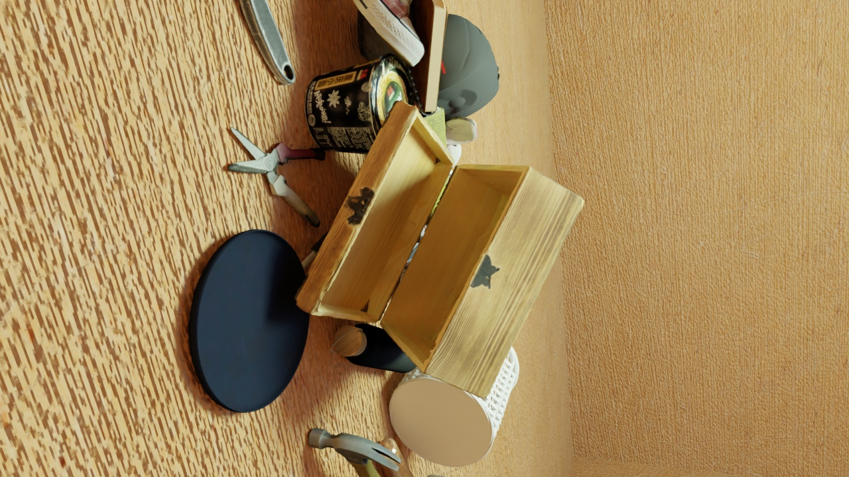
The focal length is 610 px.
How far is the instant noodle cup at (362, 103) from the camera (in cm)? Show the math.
Opposite edges: (307, 125), (416, 91)
Physical size parallel to the image plane ≈ 15.3 cm
Apparent size = √((416 - 307)² + (125 - 91)²) = 114 px
Depth = focal length · physical size / apparent size = 610 · 15.3 / 114 = 81.9 cm
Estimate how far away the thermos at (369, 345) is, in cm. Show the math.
Opposite edges: (331, 349), (416, 366)
Physical size parallel to the image plane ≈ 13.0 cm
Apparent size = √((416 - 331)² + (366 - 349)²) = 87 px
Depth = focal length · physical size / apparent size = 610 · 13.0 / 87 = 91.1 cm
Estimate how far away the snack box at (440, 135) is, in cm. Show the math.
Opposite edges: (423, 114), (429, 220)
Physical size parallel to the image plane ≈ 17.4 cm
Apparent size = √((429 - 423)² + (220 - 114)²) = 106 px
Depth = focal length · physical size / apparent size = 610 · 17.4 / 106 = 100.1 cm
